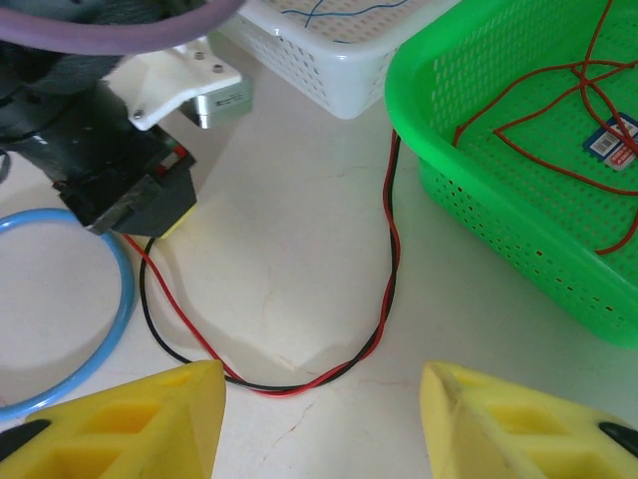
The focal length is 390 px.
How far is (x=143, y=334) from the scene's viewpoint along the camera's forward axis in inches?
10.61

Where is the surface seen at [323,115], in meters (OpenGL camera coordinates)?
(0.006, 0.110, -0.347)

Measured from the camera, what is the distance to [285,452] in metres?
0.234

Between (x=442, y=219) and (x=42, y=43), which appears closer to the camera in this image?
(x=42, y=43)

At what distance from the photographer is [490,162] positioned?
312mm

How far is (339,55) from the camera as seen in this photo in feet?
0.752

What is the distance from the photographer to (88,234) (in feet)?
1.005

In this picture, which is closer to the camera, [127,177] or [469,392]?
[469,392]

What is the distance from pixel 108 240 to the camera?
0.296 meters

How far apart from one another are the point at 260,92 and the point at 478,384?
341 millimetres

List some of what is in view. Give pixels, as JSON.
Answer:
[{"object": "red-and-black cable", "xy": [393, 249]}]

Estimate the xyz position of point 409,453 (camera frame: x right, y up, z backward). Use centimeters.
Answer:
(5.5, -12.7, -23.0)

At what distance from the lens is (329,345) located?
0.853 feet

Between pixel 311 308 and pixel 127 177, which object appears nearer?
pixel 127 177

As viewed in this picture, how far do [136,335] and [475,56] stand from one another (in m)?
0.310

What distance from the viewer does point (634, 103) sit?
0.328m

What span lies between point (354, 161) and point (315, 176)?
0.035m

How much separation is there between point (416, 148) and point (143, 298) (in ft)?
0.693
